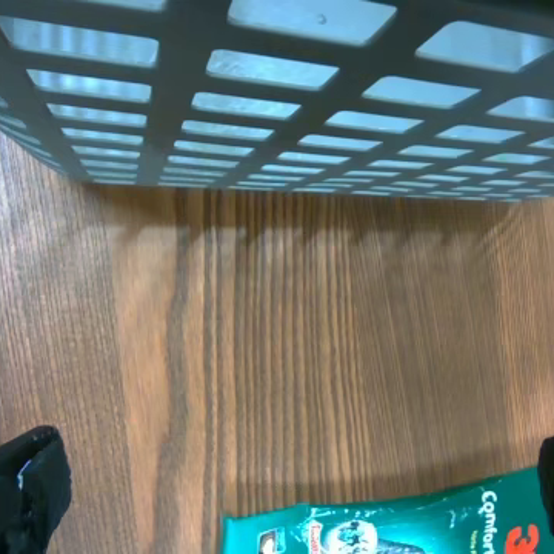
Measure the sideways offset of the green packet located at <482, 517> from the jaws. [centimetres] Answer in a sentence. Relative to the jaws, the side-to-side position of the green packet located at <482, 517> is 12.0 centimetres right.
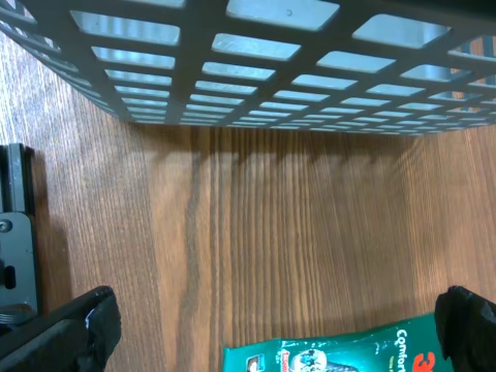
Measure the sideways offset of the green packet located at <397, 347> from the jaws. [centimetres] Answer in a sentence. Relative to the jaws, the side-to-side position of the green packet located at <397, 347> is 12.0 centimetres right.
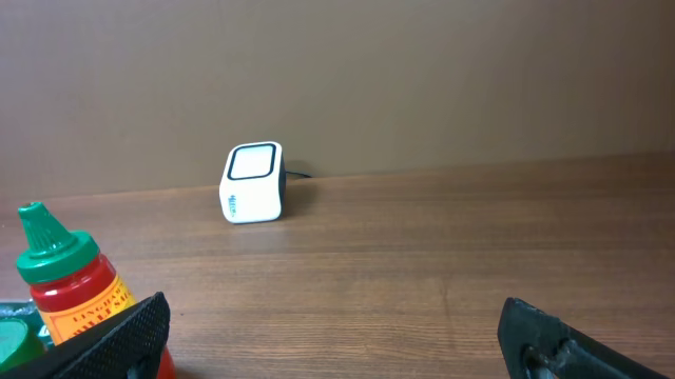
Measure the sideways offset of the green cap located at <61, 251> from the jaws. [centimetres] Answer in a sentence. Relative to the jaws, the side-to-side position of the green cap located at <61, 251> is 16.5 centimetres left.
